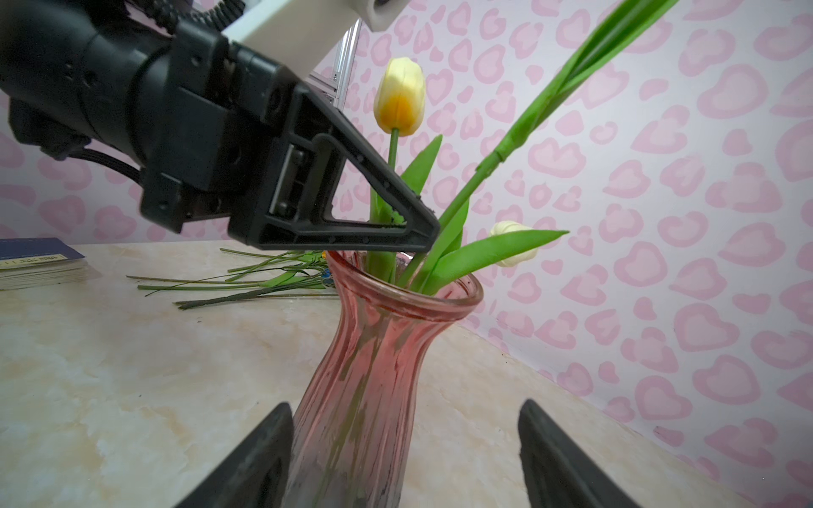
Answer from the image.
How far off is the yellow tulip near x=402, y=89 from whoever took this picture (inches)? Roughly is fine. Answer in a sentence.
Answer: The estimated depth of the yellow tulip near x=402, y=89 from the camera is 7 in.
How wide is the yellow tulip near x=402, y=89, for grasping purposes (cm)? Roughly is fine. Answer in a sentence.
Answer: The real width of the yellow tulip near x=402, y=89 is roughly 3 cm.
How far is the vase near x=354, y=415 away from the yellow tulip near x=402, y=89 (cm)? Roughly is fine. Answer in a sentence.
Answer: The straight-line distance between the vase near x=354, y=415 and the yellow tulip near x=402, y=89 is 19 cm.
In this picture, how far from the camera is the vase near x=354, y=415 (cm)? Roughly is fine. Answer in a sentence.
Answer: Looking through the camera, the vase near x=354, y=415 is about 17 cm away.
